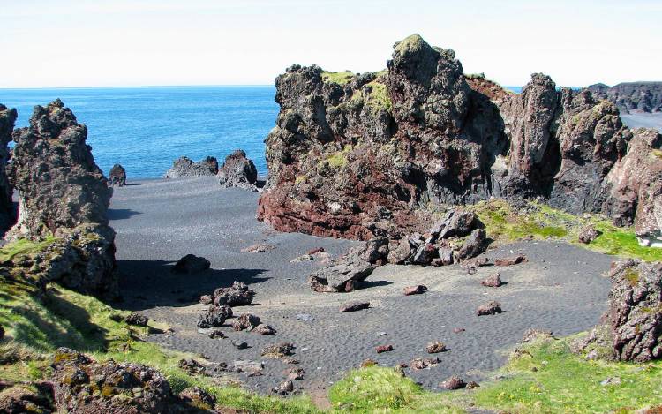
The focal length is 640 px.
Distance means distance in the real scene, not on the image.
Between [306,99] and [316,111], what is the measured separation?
135 cm

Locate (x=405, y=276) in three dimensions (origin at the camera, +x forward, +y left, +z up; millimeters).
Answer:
(41125, -4804, -4491)

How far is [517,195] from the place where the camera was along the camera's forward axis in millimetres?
46906

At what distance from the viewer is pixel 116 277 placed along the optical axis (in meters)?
39.0

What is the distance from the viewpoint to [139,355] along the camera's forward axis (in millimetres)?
25453

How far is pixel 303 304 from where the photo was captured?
36500mm

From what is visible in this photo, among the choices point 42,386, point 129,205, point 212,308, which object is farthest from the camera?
point 129,205

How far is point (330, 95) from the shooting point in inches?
2117

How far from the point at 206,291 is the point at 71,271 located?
8.73 metres

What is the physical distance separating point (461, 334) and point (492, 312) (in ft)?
10.1

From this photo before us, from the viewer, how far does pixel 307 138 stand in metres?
56.4

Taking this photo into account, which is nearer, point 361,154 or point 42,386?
point 42,386

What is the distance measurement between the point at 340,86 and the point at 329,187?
8586mm

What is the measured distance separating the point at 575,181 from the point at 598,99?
6659 mm

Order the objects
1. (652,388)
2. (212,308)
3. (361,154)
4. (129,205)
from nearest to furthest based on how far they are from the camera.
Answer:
(652,388) < (212,308) < (361,154) < (129,205)

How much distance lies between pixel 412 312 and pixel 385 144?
19.9 metres

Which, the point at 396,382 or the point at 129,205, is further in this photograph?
the point at 129,205

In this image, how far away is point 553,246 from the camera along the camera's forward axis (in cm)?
4112

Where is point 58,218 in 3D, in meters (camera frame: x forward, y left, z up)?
(41.38, 17.64, -0.74)

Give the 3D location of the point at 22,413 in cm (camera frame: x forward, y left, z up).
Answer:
(1472, 711, -476)

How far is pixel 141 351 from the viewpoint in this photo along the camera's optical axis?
26344 mm

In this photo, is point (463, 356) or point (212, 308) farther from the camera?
point (212, 308)

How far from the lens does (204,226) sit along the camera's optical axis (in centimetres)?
6047
